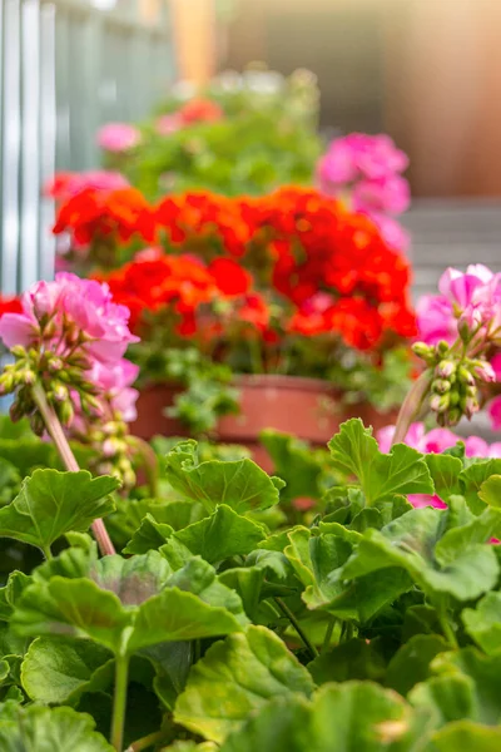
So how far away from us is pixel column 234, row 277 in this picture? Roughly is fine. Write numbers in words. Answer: Two hundred twelve centimetres.
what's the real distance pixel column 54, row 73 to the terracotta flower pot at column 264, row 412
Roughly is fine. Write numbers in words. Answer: One hundred fifteen centimetres.
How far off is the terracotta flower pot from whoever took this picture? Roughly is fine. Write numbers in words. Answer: Two hundred four centimetres.
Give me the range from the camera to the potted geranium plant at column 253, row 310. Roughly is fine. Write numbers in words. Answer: Two hundred eleven centimetres.
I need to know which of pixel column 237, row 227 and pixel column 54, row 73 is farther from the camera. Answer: Pixel column 54, row 73.
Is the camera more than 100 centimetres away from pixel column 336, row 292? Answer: Yes.
